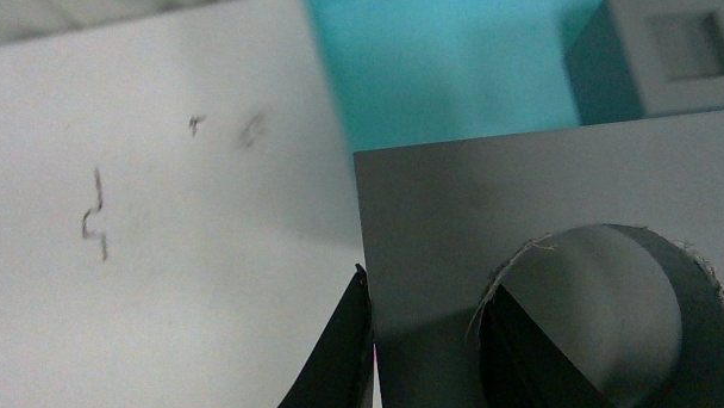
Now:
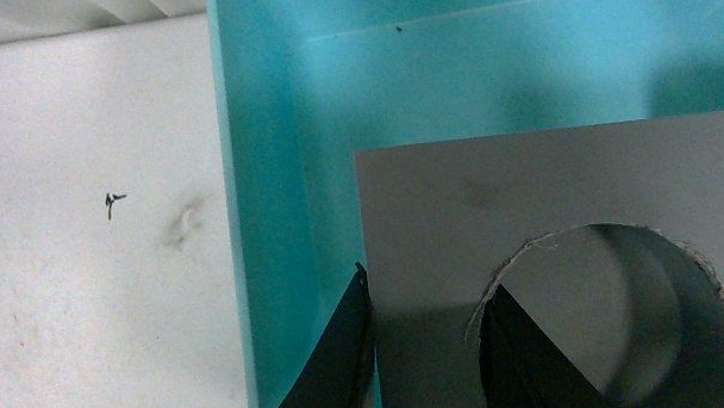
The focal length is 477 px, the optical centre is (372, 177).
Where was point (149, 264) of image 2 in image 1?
[228, 161]
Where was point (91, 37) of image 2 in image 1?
[164, 16]
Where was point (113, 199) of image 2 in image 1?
[195, 123]
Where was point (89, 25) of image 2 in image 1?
[162, 7]
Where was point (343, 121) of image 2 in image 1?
[357, 54]
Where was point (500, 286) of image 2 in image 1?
on the gripper
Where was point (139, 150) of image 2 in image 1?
[211, 88]
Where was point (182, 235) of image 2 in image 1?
[250, 140]
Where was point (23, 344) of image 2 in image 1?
[138, 225]
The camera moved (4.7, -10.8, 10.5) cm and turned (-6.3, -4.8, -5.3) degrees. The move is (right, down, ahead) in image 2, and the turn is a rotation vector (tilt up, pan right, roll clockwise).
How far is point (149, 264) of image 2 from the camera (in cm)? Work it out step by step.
Match in image 1: (228, 161)
Lens distortion: small
With the camera's turn undone = (228, 161) rotated by (6.3, 4.8, 5.3) degrees = (274, 98)
Shift in y = 98 - 264 = -166 px
Pixels from centre = 98 - 177 = -79 px
Depth = (focal length * move down - pixels from centre * move ahead) / shift = (477 * (-10.8) - (-79) * 10.5) / (-166) = (-5151.6 - (-829.5)) / (-166) = -4322.1 / (-166) = 26.0 cm
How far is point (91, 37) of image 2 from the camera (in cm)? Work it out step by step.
Match in image 1: (164, 16)
Lens distortion: small
With the camera's turn undone = (164, 16) rotated by (6.3, 4.8, 5.3) degrees = (220, -56)
Shift in x = 220 - 91 = 129 px
Pixels from centre = 220 - 372 = -152 px
Depth = (focal length * move right - pixels from centre * move ahead) / shift = (477 * 4.7 - (-152) * 10.5) / 129 = (2241.9 - (-1596)) / 129 = 3837.9 / 129 = 29.8 cm
